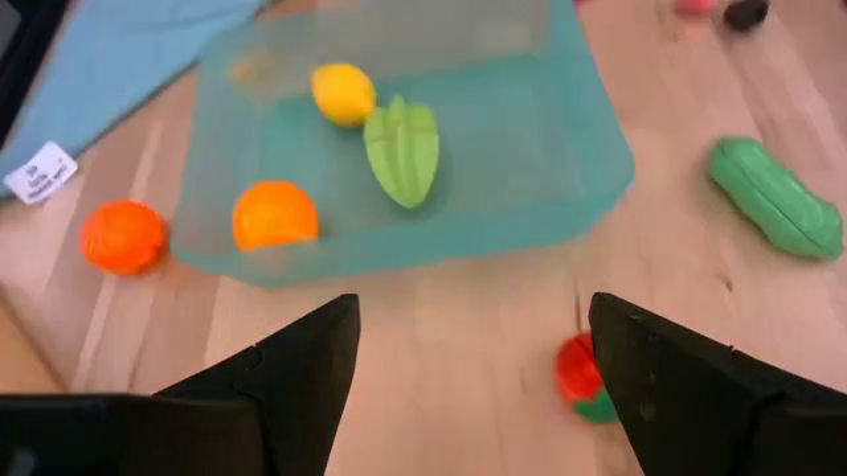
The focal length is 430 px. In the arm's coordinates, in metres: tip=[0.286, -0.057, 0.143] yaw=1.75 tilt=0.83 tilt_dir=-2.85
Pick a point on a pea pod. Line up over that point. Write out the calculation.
Pea pod: pixel (798, 218)
Spot straight below the gripper: (477, 395)
Offset right in the picture ≈ 0.180 m
Offset up in the picture ≈ 0.084 m
Picture right, in the arm's axes = (cos(yaw), sin(yaw)) = (cos(1.75), sin(1.75)) = (-0.178, 0.984)
Picture up, in the arm's axes = (-sin(yaw), cos(yaw)) = (-0.984, -0.178)
Move = offset right · picture right + offset up · picture up = 0.180 · (-0.178, 0.984) + 0.084 · (-0.984, -0.178) = (-0.115, 0.162) m
New position = tip + move = (0.286, -0.057) + (-0.115, 0.162) = (0.171, 0.105) m
Length of the move = √((-0.115)² + 0.162²) = 0.199 m
Lined up already (within 0.02 m)? 0.199 ≥ 0.02, so no
